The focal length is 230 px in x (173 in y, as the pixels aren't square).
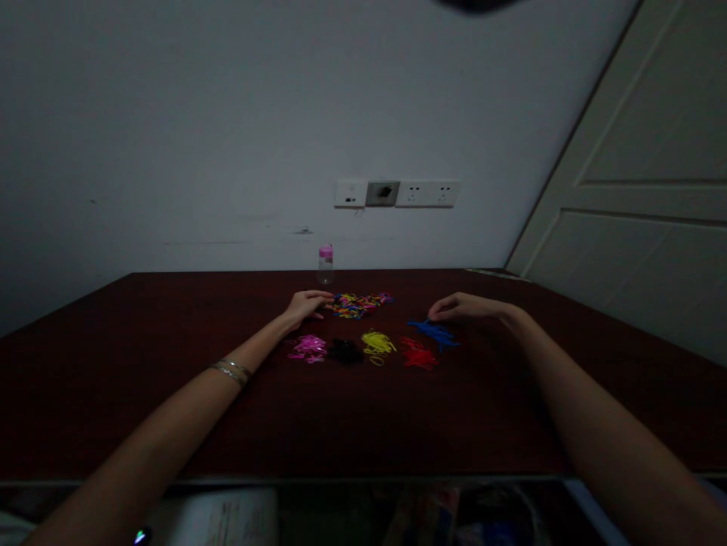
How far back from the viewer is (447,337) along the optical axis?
462 millimetres

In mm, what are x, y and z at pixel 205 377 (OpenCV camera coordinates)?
(-188, 167, 250)

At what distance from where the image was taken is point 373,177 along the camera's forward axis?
0.631 meters

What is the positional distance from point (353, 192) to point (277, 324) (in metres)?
0.496

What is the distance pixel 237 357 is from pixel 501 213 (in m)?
0.822

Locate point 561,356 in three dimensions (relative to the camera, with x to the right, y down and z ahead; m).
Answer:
(0.238, 0.137, 0.355)

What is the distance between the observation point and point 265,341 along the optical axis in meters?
0.333

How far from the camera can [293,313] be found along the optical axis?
15.47 inches

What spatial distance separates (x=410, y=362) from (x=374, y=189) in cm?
54.1

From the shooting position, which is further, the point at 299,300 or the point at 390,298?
the point at 390,298

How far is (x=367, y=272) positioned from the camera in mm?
791

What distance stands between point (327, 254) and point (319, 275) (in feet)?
0.302

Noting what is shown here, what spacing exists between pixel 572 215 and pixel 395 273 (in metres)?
0.464

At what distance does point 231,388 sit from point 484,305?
0.406 m

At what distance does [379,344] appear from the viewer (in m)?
0.418

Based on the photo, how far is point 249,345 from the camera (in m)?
0.311

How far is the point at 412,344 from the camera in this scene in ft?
1.430

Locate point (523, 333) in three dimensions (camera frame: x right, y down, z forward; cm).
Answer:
(21.3, 10.9, 38.2)

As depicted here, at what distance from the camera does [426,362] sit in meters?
0.399
